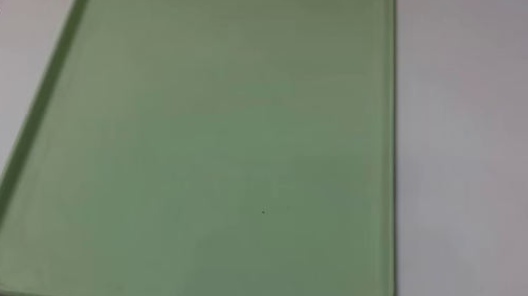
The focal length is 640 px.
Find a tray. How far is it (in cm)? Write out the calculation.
Position in the image: (199, 174)
Opposite edges: (11, 158), (392, 158)
Size in the image = 392 − 11 = 381 px
Real size ≈ 27.4 cm
Depth = focal length × real size / size in the image = 640 × 27.4 / 381 = 46.0 cm
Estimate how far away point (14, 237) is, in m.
0.429
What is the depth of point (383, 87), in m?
0.503
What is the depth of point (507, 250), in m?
0.421
